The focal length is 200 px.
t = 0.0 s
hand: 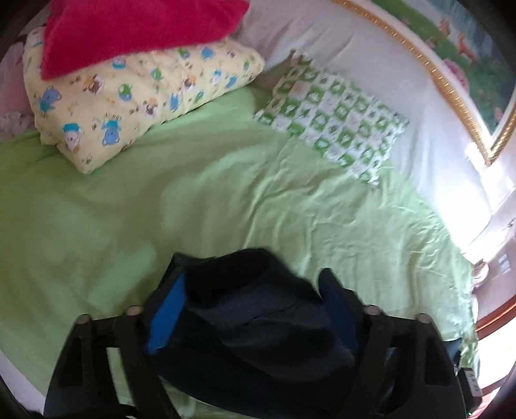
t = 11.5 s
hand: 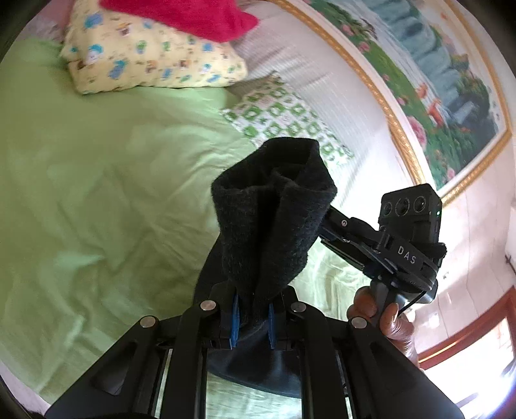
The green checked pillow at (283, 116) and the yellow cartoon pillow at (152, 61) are 0.359 m apart.
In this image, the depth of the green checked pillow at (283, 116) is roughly 0.484 m.
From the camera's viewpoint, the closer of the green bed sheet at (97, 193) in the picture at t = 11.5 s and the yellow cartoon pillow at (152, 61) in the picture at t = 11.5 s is the green bed sheet.
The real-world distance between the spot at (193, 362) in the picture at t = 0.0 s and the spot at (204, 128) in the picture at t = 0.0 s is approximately 0.348 m.
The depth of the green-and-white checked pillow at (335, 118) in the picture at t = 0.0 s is 0.393 m.
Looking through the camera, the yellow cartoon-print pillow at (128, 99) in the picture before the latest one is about 0.193 m away.
